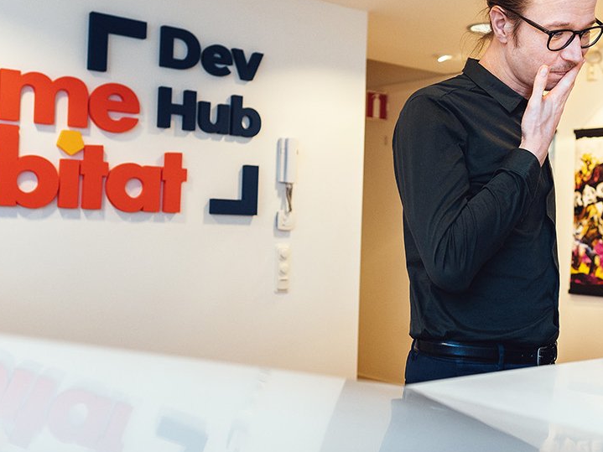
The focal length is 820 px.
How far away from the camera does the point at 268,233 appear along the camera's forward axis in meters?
4.53

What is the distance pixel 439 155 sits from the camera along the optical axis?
1.32 metres

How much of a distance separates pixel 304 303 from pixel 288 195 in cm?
62

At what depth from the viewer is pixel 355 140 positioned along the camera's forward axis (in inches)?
191

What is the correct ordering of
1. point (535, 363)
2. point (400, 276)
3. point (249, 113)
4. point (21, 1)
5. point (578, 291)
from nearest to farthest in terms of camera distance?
1. point (535, 363)
2. point (21, 1)
3. point (249, 113)
4. point (578, 291)
5. point (400, 276)

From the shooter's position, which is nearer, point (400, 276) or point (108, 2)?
point (108, 2)

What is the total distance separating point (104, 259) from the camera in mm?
4021

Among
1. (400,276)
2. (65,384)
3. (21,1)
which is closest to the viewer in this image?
(65,384)

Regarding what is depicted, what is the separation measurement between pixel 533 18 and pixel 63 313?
3051 millimetres

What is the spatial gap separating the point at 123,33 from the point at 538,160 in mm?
3078

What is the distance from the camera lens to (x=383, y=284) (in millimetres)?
7232

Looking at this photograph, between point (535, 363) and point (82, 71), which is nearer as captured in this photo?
point (535, 363)

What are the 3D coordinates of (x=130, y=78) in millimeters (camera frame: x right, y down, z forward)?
(-833, -723, 4075)

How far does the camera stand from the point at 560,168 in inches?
233

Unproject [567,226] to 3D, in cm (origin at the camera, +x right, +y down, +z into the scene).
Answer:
(194, 0, 585)

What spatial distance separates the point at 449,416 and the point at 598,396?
1.52 ft

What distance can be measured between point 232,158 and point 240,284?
26.8 inches

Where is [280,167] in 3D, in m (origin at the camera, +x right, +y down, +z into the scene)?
(-0.11, -0.33, 4.55)

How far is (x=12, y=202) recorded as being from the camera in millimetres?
3738

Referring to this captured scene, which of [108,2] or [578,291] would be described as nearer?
[108,2]

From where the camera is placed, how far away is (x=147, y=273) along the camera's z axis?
414 centimetres

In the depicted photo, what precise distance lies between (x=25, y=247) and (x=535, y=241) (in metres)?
2.88

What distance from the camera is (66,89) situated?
12.7 ft
